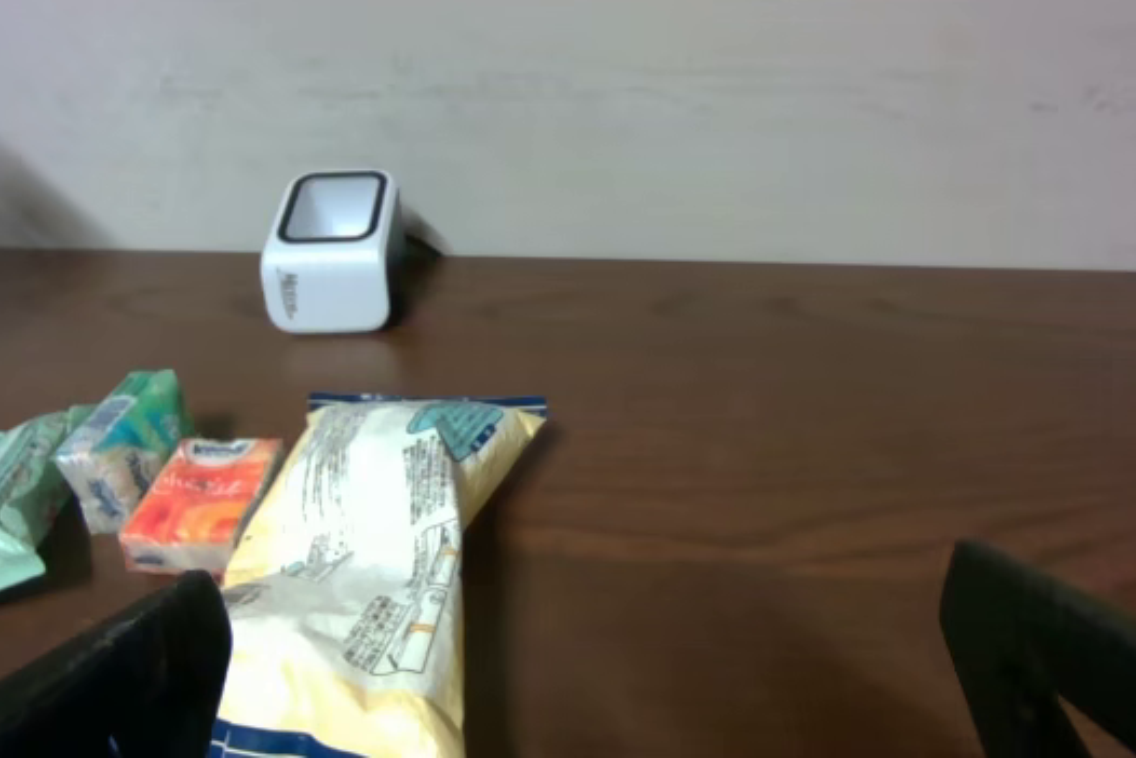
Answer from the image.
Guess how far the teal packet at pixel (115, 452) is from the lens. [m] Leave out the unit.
0.323
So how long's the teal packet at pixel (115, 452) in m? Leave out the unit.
0.070
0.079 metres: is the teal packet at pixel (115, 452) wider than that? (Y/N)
N
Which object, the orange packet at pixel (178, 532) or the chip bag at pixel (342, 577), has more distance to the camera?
orange packet
